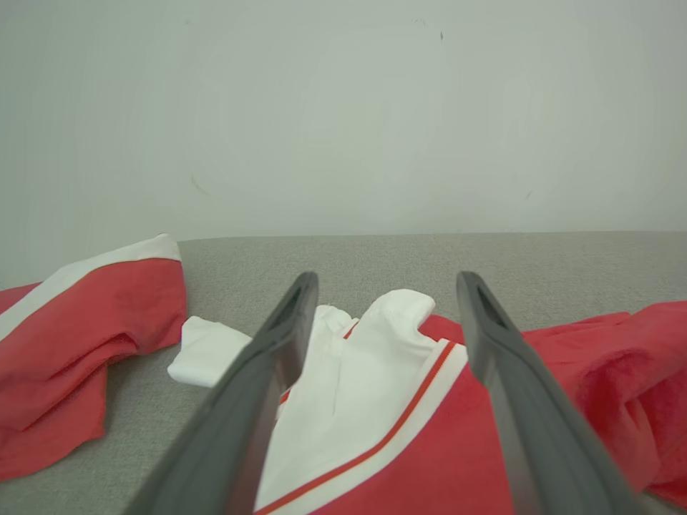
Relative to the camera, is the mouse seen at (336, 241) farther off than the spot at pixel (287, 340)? Not in view
Which is the more distant of the spot at pixel (469, 94) and the spot at pixel (197, 471)? The spot at pixel (469, 94)
the depth at the spot at pixel (119, 135)? In centimetres, please. 55.2 cm
